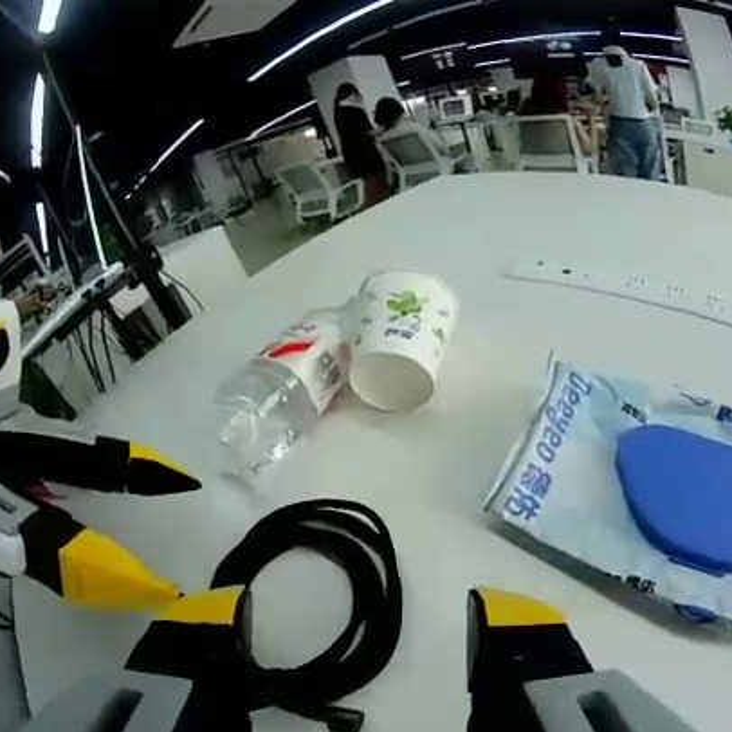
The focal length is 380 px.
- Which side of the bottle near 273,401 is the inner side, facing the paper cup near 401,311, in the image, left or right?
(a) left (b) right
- b
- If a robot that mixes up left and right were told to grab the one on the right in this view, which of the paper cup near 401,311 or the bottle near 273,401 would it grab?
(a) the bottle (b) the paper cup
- a
